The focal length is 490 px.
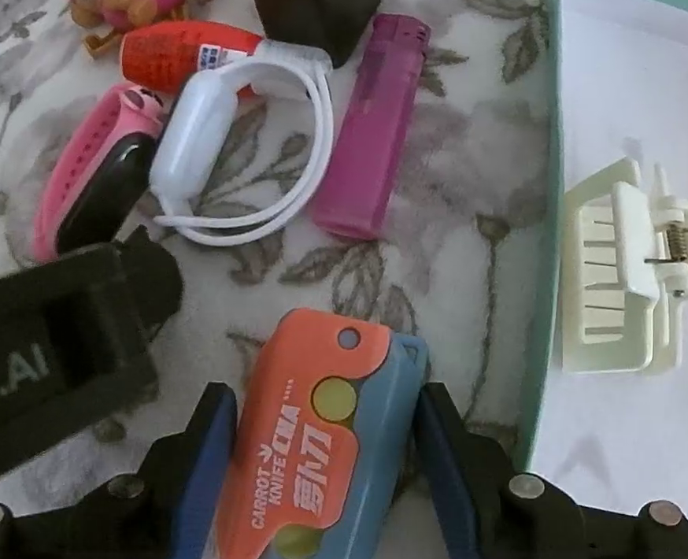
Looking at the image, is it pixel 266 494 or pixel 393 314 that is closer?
pixel 266 494

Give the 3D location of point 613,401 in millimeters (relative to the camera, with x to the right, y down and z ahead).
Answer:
(76, 34, 119)

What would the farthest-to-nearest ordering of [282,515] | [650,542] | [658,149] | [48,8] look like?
[48,8] > [658,149] > [282,515] > [650,542]

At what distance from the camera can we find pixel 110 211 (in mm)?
125

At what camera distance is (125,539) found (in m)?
0.06

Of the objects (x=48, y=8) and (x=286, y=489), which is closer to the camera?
(x=286, y=489)

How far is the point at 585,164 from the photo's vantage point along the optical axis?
0.447 ft

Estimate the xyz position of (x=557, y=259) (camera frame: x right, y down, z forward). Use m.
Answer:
(0.048, -0.004, 0.101)

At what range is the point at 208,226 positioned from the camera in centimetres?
12.8

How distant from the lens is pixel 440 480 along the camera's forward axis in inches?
3.62

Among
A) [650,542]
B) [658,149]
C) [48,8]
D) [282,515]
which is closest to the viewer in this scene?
[650,542]

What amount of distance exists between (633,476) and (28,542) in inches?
5.71

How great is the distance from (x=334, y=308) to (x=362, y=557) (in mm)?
68

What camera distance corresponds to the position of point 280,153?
0.495ft

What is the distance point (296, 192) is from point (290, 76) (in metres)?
0.03

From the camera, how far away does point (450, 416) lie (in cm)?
10.1

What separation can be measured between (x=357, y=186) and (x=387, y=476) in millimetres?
78

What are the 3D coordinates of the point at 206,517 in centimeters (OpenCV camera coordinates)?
(-2.6, 4.6, 8.3)

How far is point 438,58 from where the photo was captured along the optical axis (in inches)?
6.00

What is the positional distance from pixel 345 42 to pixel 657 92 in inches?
4.47

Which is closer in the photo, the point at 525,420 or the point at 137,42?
the point at 525,420

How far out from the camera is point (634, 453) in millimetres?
114

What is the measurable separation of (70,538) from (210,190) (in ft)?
0.38
